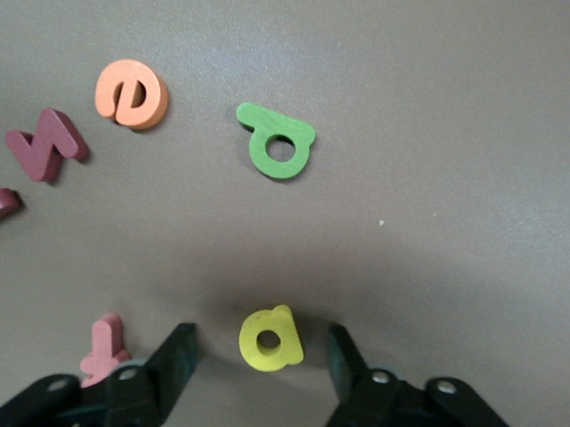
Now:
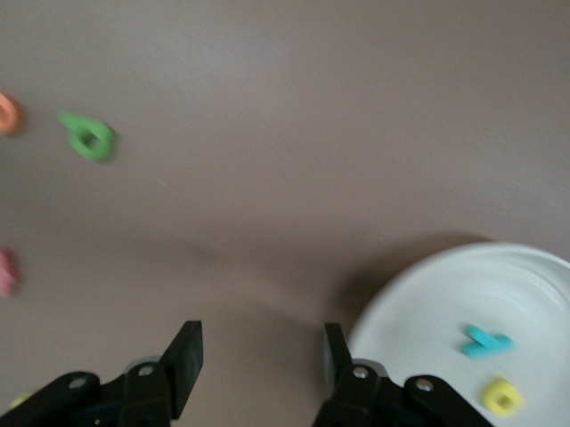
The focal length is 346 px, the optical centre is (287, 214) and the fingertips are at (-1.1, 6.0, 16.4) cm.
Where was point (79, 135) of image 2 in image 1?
[265, 138]
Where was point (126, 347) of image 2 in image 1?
out of view
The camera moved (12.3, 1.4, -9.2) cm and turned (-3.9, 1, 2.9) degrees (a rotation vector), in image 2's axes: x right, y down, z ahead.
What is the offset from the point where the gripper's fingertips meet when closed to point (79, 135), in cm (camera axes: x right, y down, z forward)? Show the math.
Same point in image 1: (265, 138)
Lens distortion: small
With the camera's turn undone = (265, 138) rotated by (3.9, -1, -2.9) degrees = (254, 114)
Shift in x = 254 - 79 = 175 px
Pixels from centre = 254 - 287 = -33 px
Depth = (focal length × move right - pixels from centre × move ahead) / shift = (346 × 12.3 - (-33) × (-9.2)) / 175 = (4255.8 - 303.6) / 175 = 3952.2 / 175 = 22.6 cm
Right of the camera ≈ -13.7 cm
Down from the camera ≈ -5.3 cm
Offset = (right, down, depth) - fingertips = (-13.7, -5.3, 22.6) - (-1.1, 6.0, 16.4) = (-12.6, -11.3, 6.2) cm
Between the fingers? no
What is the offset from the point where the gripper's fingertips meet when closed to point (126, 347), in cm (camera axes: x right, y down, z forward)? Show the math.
Same point in image 1: out of view, so can't triangulate
Depth ≈ 25.8 cm
Right of the camera ≈ -12.2 cm
Down from the camera ≈ 10.0 cm
Offset = (right, down, depth) - fingertips = (-12.2, 10.0, 25.8) - (-1.1, 6.0, 16.4) = (-11.1, 4.0, 9.4) cm
Between the fingers? no
